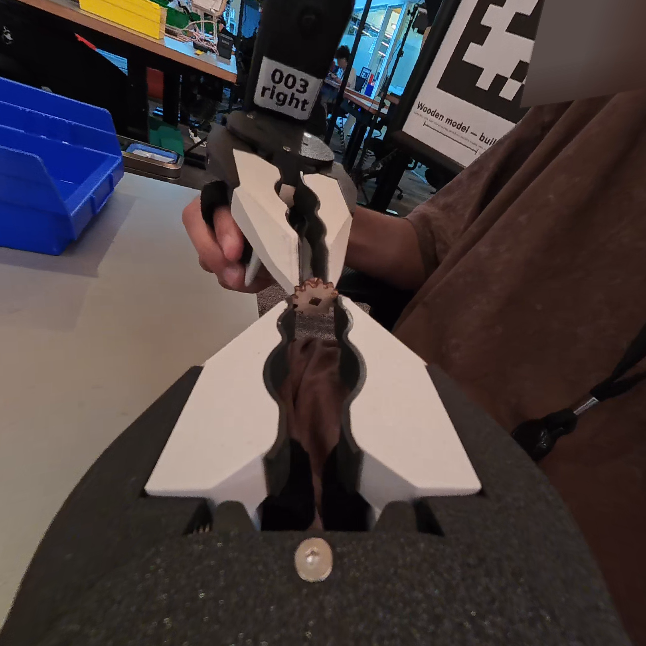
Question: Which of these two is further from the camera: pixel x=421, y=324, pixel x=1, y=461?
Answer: Farther: pixel x=421, y=324

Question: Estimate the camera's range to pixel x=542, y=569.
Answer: Approximately 5.1 cm.

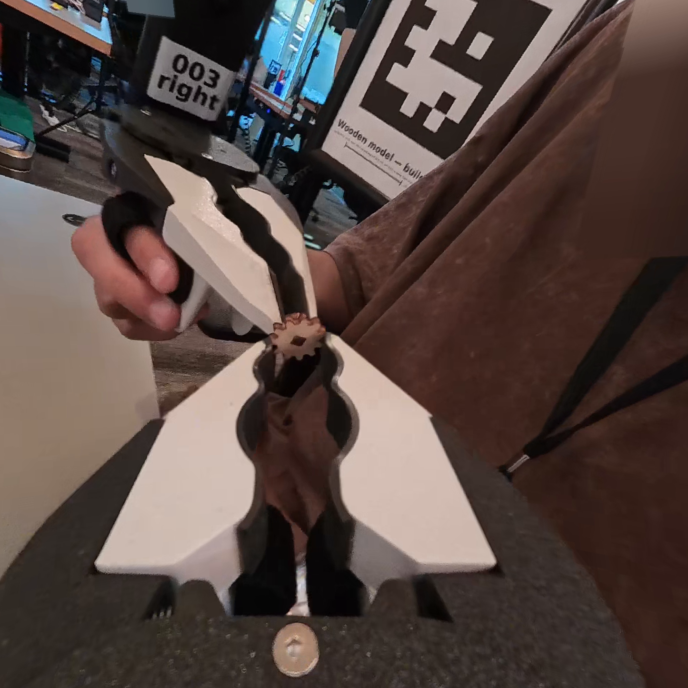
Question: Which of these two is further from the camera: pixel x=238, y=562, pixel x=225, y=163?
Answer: Farther: pixel x=225, y=163

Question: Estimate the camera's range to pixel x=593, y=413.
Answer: Approximately 25.1 cm.

